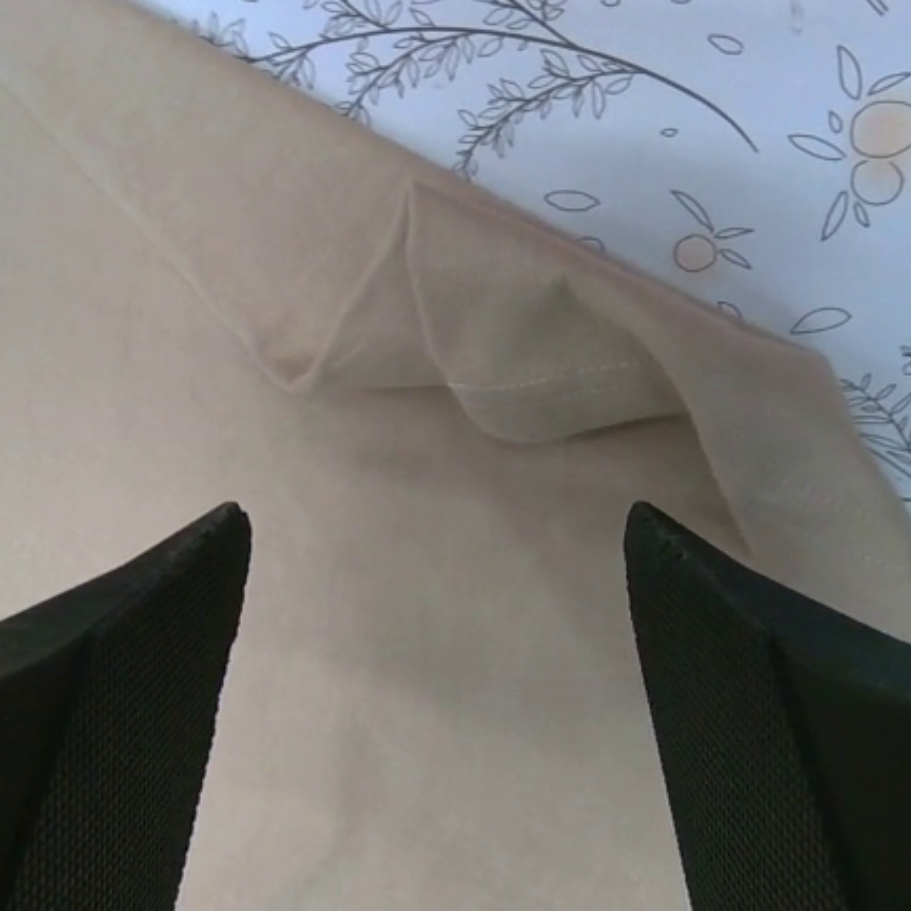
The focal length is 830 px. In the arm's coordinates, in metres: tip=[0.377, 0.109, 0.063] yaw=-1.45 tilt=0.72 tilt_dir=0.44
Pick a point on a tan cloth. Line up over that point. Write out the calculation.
Tan cloth: at (57, 224)
Where the gripper would land: (494, 454)
Gap right in the picture ≈ -0.117 m
Gap up in the picture ≈ 0.056 m
Picture right, in the arm's axes = (cos(yaw), sin(yaw)) = (cos(-1.45), sin(-1.45)) = (0.121, -0.993)
Picture up, in the arm's axes = (-sin(yaw), cos(yaw)) = (0.993, 0.121)
Move = gap right × picture right + gap up × picture up = -0.117 × (0.121, -0.993) + 0.056 × (0.993, 0.121) = (0.041, 0.123) m
Goal = tip + move = (0.377, 0.109) + (0.041, 0.123) = (0.418, 0.232) m
Distance to move = √(0.041² + 0.123²) = 0.130 m
Lined up before moving (within 0.02 m)? 0.130 ≥ 0.02, so no
